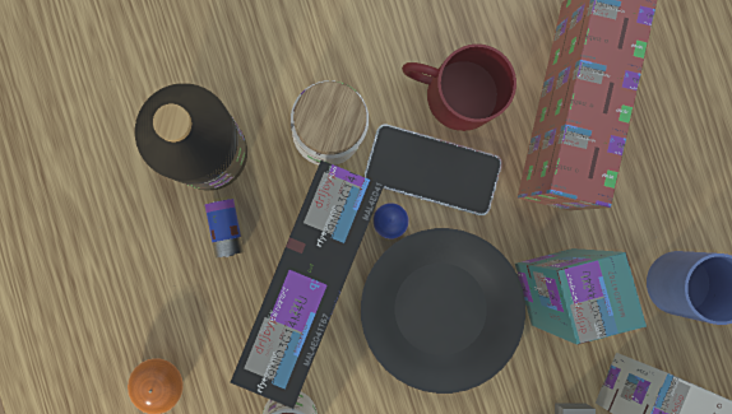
### Camera-to-jar at pixel (329, 122) range?
Options: 751 centimeters | 192 centimeters | 97 centimeters | 380 centimeters
97 centimeters

### Give the 3D distance separating the bottle at pixel (190, 138) and the jar at pixel (329, 122).
Options: 19 centimeters | 5 centimeters | 10 centimeters
19 centimeters

### Does the bottle at pixel (190, 138) or the plate at pixel (443, 311) sit farther from the camera?
Options: the bottle | the plate
the plate

### So how far away from us is the spot at pixel (80, 176) in this picture?
Options: 304 centimeters | 506 centimeters | 182 centimeters | 109 centimeters
109 centimeters

### Quick one: depth of the spot at pixel (161, 378)?
Options: 48 centimeters | 104 centimeters
104 centimeters

### What's the z-distance of the spot at pixel (450, 363) from the camera?
Options: 224 centimeters | 158 centimeters | 111 centimeters
111 centimeters

